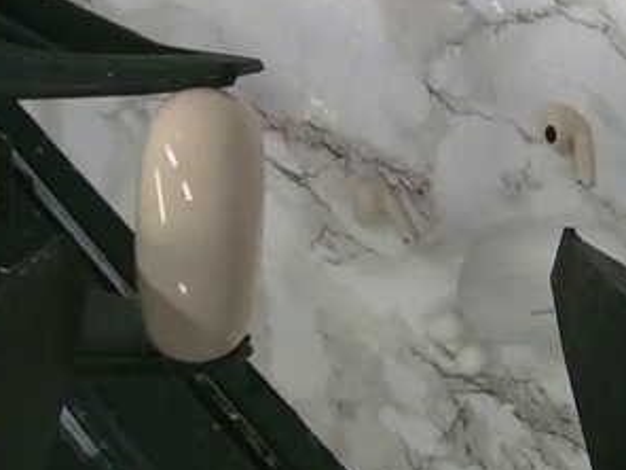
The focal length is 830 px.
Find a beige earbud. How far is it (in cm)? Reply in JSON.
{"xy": [567, 132], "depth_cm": 30.7}
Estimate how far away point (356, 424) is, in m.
0.350
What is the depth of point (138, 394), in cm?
40.4
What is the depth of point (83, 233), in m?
0.423
